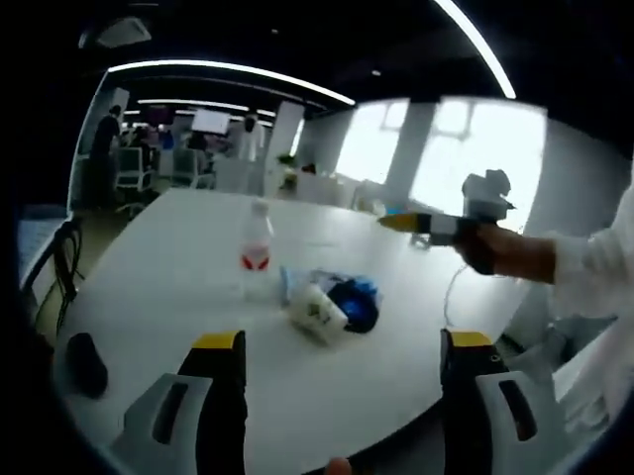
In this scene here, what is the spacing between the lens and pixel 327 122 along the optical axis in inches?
200.10

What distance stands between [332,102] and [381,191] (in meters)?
3.850

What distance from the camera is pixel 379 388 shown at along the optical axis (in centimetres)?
25.0

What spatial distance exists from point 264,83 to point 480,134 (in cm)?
460.6

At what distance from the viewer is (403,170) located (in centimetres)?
304.1

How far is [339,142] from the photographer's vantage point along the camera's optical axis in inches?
181.66

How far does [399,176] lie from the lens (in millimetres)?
3112

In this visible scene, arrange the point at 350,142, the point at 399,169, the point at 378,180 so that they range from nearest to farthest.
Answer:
the point at 399,169 < the point at 378,180 < the point at 350,142

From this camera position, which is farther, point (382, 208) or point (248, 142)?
point (248, 142)

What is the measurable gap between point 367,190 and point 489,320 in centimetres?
178.9

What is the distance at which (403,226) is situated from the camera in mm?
259

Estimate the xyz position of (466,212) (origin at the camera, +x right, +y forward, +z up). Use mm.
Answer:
(177, 248, 43)

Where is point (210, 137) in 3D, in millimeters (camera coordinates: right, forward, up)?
(-1990, 2552, 1670)

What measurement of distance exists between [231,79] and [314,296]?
5.419 meters

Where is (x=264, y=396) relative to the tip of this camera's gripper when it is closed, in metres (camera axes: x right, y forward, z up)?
(-0.086, 0.071, -0.136)

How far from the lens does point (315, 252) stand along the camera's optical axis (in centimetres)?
63.4

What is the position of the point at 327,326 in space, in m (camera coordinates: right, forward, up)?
(-0.015, 0.298, -0.123)

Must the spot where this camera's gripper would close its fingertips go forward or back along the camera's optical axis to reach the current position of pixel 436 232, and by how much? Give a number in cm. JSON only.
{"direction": "forward", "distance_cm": 11.7}

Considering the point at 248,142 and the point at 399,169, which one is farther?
the point at 399,169

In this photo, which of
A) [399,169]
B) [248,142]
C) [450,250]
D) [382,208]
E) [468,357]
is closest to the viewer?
[468,357]

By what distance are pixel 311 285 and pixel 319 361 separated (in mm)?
126

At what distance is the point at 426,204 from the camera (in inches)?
106.72

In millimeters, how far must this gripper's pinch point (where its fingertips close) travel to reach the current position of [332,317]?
191

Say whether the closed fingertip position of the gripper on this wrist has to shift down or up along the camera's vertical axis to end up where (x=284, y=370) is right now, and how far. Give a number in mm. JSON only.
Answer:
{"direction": "down", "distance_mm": 123}

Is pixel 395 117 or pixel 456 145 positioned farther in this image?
pixel 395 117

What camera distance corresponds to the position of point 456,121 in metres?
2.215

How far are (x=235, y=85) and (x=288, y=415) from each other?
578.3cm
